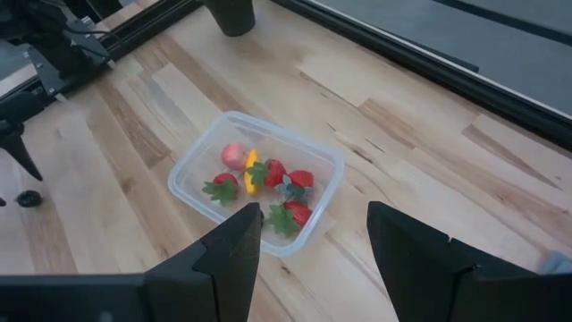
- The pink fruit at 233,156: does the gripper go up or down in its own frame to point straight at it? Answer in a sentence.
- The gripper should go down.
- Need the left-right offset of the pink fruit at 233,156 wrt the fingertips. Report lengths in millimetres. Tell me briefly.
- Roughly 75 mm to the left.
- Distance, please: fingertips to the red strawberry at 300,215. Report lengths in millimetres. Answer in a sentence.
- I'd put it at 192 mm.
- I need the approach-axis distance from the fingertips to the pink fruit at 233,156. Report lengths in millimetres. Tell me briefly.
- 235 mm along the approach axis.
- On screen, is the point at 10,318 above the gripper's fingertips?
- No.
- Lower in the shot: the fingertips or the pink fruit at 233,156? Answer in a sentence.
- In the shot, the fingertips appear lower than the pink fruit at 233,156.
